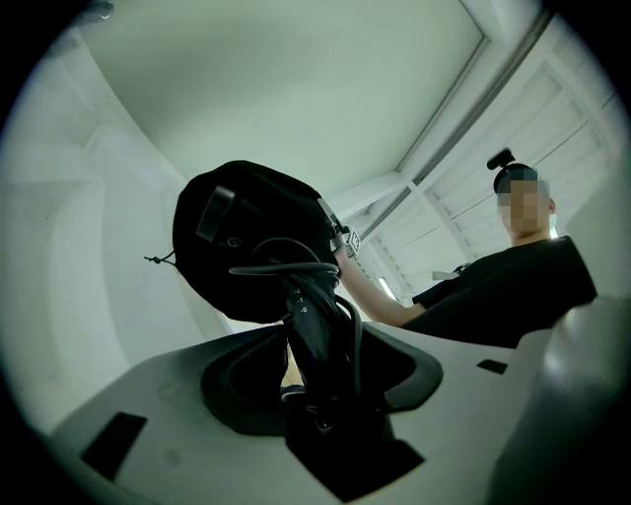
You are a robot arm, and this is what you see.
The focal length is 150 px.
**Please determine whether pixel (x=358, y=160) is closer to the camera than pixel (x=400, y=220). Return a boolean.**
True

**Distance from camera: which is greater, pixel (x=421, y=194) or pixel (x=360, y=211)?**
Pixel (x=360, y=211).

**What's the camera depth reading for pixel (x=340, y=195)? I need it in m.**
1.3 meters.

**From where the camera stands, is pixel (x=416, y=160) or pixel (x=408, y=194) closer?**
Pixel (x=416, y=160).

